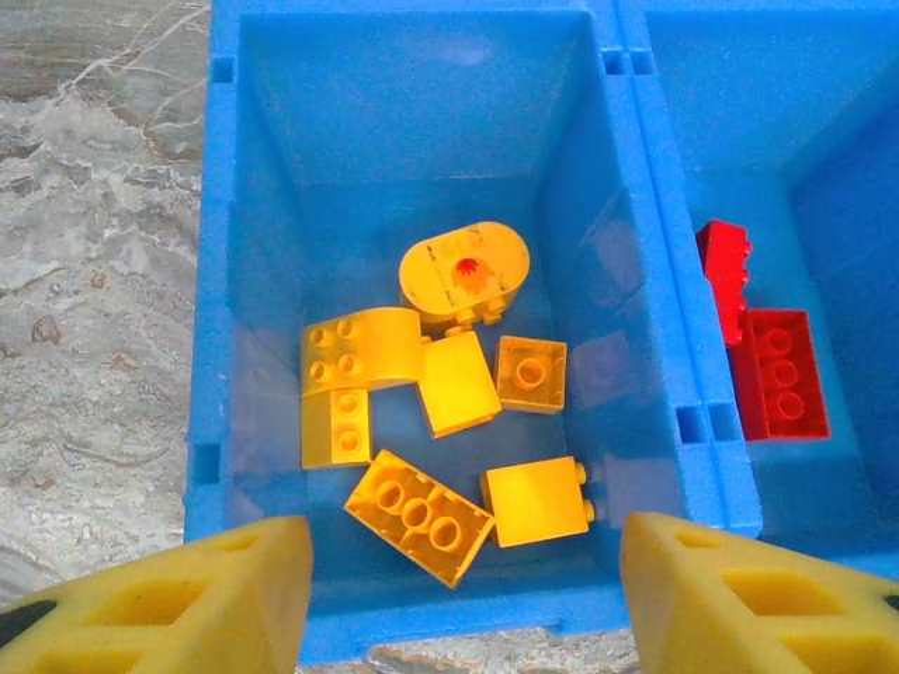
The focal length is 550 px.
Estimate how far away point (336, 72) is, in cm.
22.6
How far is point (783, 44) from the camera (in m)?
0.233
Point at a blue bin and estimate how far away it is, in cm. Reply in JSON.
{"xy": [385, 125], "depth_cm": 26.1}
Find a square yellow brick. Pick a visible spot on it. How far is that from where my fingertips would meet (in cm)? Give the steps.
Where the fingertips would meet: at (464, 545), depth ~ 9.3 cm
Square yellow brick: at (460, 399), depth ~ 24.1 cm
Ahead = object depth - fingertip depth = 24.1 - 9.3 = 14.8 cm
Right of the fingertips ~ 0.0 cm
Down from the fingertips ~ -0.8 cm
Distance = sqrt(ahead**2 + right**2 + down**2) = sqrt(14.8**2 + 0.0**2 + (-0.8)**2) = 14.8 cm
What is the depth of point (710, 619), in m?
0.061
